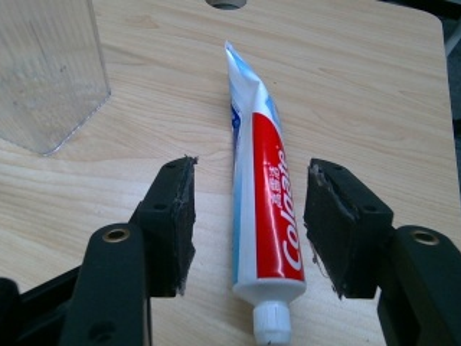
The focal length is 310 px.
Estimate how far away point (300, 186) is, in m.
0.222
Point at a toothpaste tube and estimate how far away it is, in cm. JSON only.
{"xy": [270, 284], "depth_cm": 14.6}
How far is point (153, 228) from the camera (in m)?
0.074
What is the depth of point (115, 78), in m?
0.277
